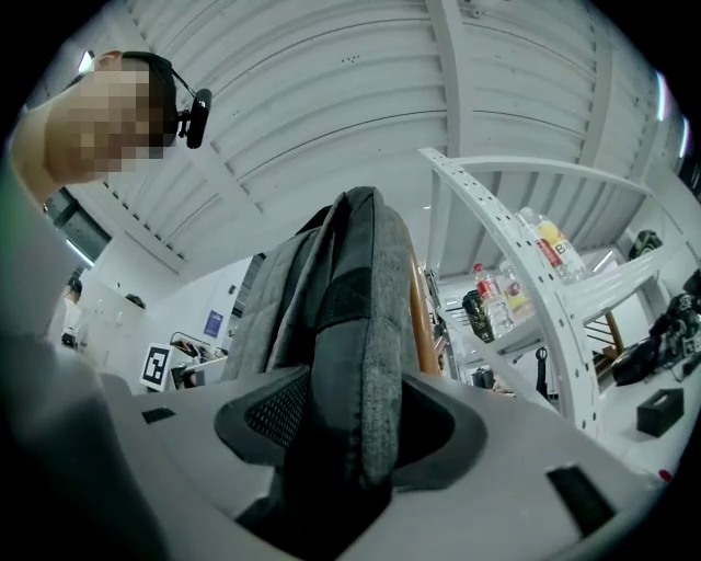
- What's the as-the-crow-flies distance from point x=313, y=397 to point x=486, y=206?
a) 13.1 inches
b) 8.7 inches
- a
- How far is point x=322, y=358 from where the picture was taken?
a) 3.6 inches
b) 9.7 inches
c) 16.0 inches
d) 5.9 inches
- a
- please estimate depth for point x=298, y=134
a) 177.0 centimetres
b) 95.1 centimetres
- b
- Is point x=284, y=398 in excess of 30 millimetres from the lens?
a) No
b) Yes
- b
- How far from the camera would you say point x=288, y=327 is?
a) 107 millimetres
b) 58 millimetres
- a
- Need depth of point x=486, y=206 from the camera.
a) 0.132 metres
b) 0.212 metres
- b
